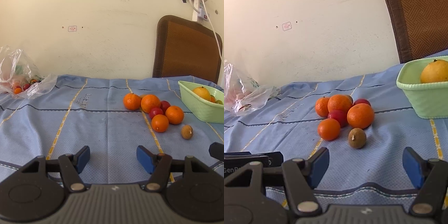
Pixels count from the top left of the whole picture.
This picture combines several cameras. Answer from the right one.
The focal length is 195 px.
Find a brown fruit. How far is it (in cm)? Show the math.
Location: (357, 137)
Opposite edges: (357, 128), (357, 149)
Apparent size = 149 - 128 = 21 px
True size ≈ 2.4 cm
Distance = focal length × true size / apparent size = 195 × 2.4 / 21 = 22.3 cm
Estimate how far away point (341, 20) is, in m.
0.514
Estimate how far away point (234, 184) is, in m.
0.064
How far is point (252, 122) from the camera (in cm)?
40.0
